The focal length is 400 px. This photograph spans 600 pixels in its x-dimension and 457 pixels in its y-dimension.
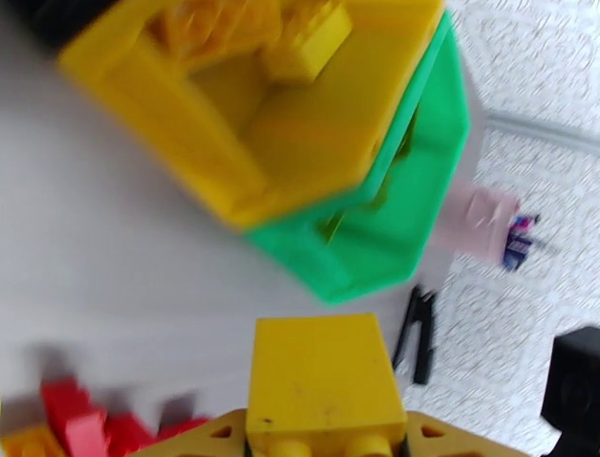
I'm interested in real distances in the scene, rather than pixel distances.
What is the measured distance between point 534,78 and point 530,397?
591mm

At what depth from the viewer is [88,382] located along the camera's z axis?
17.1 cm

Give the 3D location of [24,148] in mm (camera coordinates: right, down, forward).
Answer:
(-107, -32, 124)

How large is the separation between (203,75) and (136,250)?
0.091 meters

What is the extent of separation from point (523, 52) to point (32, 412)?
0.640 m

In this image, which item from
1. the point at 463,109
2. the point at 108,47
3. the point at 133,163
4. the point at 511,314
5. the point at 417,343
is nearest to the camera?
the point at 108,47

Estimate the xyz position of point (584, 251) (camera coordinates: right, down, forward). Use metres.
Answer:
(0.539, 0.039, 0.616)

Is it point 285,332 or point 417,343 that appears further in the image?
point 417,343

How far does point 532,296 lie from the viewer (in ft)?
2.186

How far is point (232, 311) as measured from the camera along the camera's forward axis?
254 mm

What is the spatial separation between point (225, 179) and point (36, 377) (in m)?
0.130

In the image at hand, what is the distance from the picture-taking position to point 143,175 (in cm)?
17.6

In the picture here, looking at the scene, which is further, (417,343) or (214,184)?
(417,343)

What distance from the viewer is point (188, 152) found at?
0.488ft

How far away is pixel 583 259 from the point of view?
616mm

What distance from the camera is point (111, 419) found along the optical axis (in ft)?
0.609

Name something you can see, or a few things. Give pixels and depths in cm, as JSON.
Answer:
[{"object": "yellow lego", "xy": [322, 380], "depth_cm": 8.2}, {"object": "yellow container", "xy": [235, 113], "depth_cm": 20.5}, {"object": "green container", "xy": [377, 237], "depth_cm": 28.9}]

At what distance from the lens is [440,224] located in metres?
0.454
